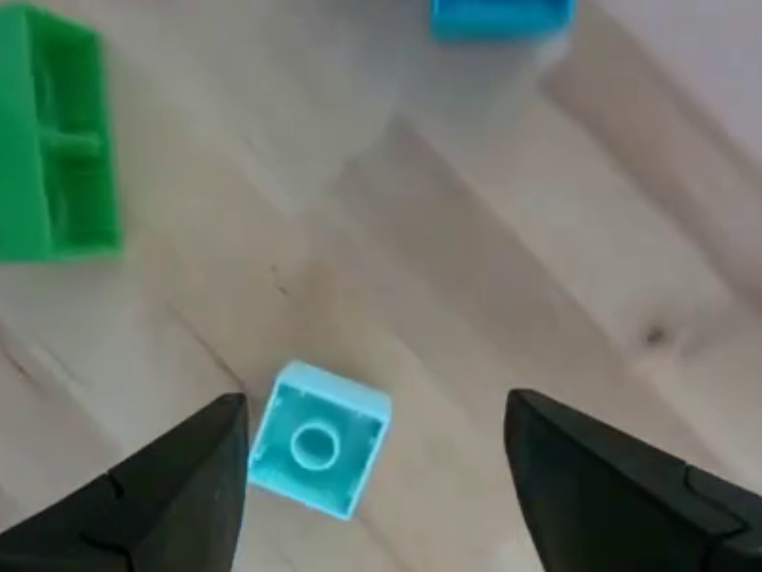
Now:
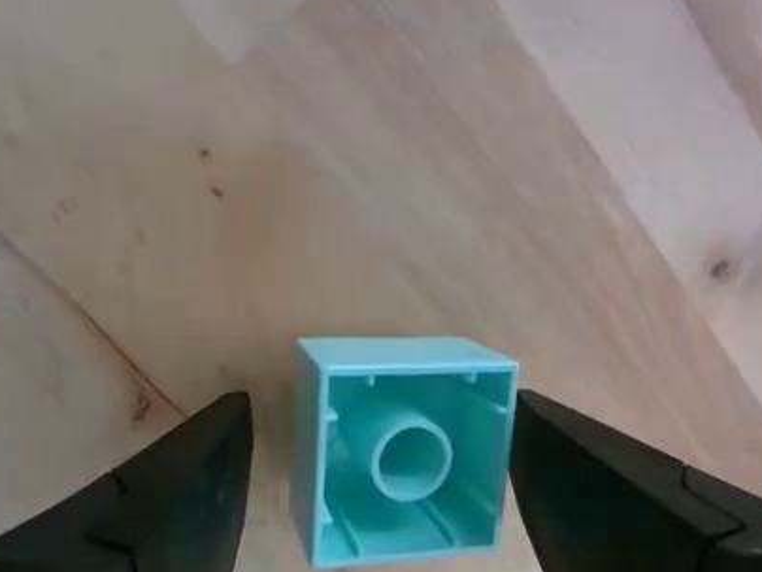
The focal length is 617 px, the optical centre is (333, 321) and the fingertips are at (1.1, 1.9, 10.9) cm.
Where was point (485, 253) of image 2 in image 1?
[452, 322]
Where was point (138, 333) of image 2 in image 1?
[241, 364]
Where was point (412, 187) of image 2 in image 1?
[398, 283]
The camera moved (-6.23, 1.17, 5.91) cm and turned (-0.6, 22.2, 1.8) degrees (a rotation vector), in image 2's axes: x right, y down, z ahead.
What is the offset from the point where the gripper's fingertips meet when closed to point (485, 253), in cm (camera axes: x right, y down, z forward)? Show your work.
In image 1: (452, 322)
Lens distortion: small
Corrected for the turn = (452, 322) rotated by (0.6, -22.2, -1.8) degrees = (210, 316)
Parallax in x = 210 − 485 = -275 px
Pixels from centre = 210 − 333 = -123 px
Depth = (focal length × move right − pixels from centre × move ahead) / parallax = (617 × (-6.23) − (-123) × 5.91) / (-275) = (-3843.91 − (-726.93)) / (-275) = -3116.98 / (-275) = 11.3 cm
Right of the camera = (x − centre x) × depth / focal length = (485 − 333) × 11.3 / 617 = 2.8 cm
Down from the camera = (y − centre y) × depth / focal length = (253 − 321) × 11.3 / 617 = -1.2 cm
Offset = (right, down, depth) − fingertips = (2.8, -1.2, 11.3) − (1.1, 1.9, 10.9) = (1.7, -3.1, 0.4) cm
Would the fingertips close on that exact spot? no
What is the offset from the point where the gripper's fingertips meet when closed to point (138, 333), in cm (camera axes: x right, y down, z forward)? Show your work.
In image 1: (241, 364)
Lens distortion: small
Corrected for the turn = (241, 364) rotated by (0.6, -22.2, -1.8) degrees = (-31, 371)
Parallax in x = -31 − 138 = -169 px
Pixels from centre = -31 − 333 = -364 px
Depth = (focal length × move right − pixels from centre × move ahead) / parallax = (617 × (-6.23) − (-364) × 5.91) / (-169) = (-3843.91 − (-2151.24)) / (-169) = -1692.67 / (-169) = 10.0 cm
Right of the camera = (x − centre x) × depth / focal length = (138 − 333) × 10.0 / 617 = -3.2 cm
Down from the camera = (y − centre y) × depth / focal length = (333 − 321) × 10.0 / 617 = 0.2 cm
Offset = (right, down, depth) − fingertips = (-3.2, 0.2, 10.0) − (1.1, 1.9, 10.9) = (-4.3, -1.7, -0.9) cm
Would the fingertips close on that exact spot? no
